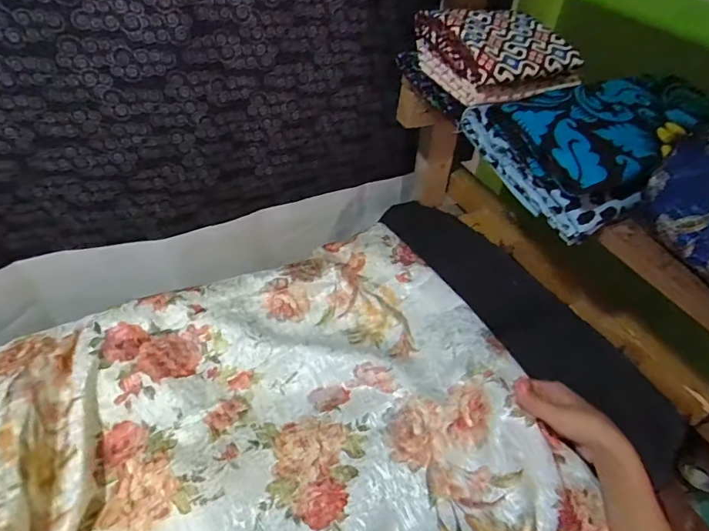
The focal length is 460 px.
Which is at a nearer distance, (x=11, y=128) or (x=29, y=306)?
(x=11, y=128)

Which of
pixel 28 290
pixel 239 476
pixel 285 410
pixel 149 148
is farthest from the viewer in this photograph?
pixel 28 290

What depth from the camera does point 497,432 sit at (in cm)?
47.4

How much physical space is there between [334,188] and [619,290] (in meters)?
0.505

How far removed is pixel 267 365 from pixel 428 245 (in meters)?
0.377

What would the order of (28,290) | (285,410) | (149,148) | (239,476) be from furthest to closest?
(28,290) → (149,148) → (285,410) → (239,476)

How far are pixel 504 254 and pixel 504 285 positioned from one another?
0.049 meters

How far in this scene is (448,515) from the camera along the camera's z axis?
1.481 ft

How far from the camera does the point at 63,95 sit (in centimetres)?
58.2

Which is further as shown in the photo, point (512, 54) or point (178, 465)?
point (512, 54)

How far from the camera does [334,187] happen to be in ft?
2.827

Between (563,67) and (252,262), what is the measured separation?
62.9cm

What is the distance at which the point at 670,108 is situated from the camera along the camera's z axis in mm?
509

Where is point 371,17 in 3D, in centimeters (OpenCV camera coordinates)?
(2.6, -37.0, 68.6)

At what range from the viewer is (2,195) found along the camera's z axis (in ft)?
2.104

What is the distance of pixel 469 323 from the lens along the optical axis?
0.572m

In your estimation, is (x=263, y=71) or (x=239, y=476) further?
(x=263, y=71)

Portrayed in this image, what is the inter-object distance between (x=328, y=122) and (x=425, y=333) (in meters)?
0.398

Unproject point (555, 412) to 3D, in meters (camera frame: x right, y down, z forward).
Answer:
(0.206, 0.150, 0.463)

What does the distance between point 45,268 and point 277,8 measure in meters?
0.561

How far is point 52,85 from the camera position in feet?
1.873

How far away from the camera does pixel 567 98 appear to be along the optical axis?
492mm

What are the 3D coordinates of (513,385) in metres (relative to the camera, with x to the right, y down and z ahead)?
(0.176, 0.132, 0.501)
